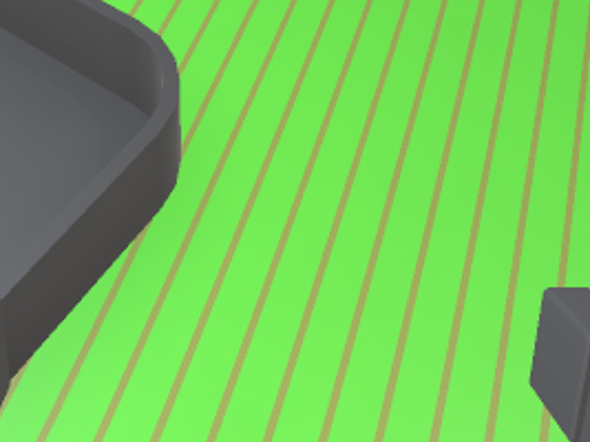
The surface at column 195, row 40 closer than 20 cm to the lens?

No.

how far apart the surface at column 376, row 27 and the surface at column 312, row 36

3.2 cm.

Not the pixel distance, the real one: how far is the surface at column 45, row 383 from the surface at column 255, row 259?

8.9 cm.

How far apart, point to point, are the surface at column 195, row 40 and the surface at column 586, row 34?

19.1 cm.

